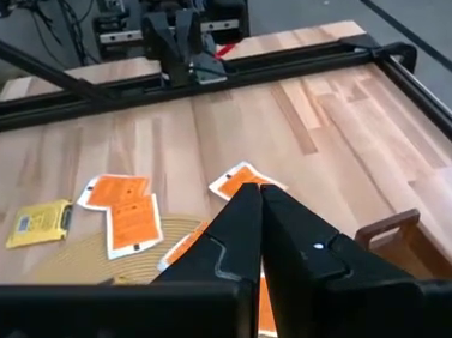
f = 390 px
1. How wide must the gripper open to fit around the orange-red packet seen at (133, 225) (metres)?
0.066 m.
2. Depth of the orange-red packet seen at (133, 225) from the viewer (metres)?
0.482 m.
